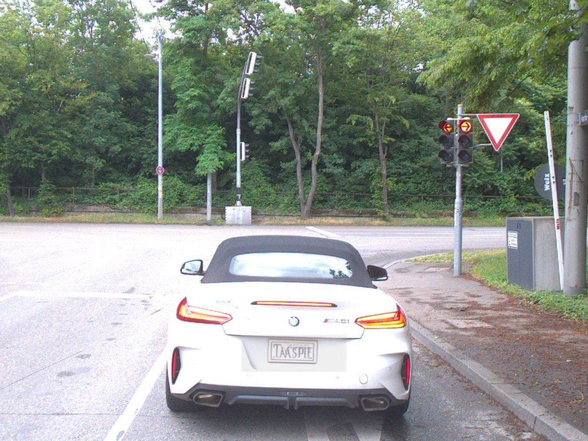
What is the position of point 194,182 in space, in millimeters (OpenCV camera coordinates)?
(-6012, -2167, 43139)

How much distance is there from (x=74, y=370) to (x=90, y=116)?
41.2 metres

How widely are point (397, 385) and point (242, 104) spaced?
40.5m

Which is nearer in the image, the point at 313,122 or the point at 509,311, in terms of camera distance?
the point at 509,311

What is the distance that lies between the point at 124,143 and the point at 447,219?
1938 cm

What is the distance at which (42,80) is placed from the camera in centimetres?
3825

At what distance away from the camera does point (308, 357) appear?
480 centimetres

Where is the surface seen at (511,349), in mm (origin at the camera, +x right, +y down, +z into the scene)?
(2350, 1326, 7819)

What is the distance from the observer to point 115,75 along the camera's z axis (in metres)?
42.5

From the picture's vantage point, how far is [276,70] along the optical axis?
43.0 metres

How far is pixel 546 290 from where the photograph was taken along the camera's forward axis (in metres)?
12.2

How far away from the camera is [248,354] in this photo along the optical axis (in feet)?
15.7

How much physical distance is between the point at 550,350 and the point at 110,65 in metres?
37.3

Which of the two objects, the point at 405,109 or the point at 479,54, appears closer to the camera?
the point at 479,54

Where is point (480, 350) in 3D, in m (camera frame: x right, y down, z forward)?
(1.99, 1.33, 7.72)

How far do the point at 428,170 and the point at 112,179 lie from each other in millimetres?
18615

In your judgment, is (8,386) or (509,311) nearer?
(8,386)

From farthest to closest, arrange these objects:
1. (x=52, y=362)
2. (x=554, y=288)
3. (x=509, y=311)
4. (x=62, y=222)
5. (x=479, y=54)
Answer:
1. (x=62, y=222)
2. (x=479, y=54)
3. (x=554, y=288)
4. (x=509, y=311)
5. (x=52, y=362)

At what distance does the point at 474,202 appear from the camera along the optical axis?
138 ft

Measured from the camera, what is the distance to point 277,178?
1767 inches

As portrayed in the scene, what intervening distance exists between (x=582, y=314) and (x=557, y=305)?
1.91ft

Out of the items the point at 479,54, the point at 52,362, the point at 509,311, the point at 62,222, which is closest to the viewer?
the point at 52,362

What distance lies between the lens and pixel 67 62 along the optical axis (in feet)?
125
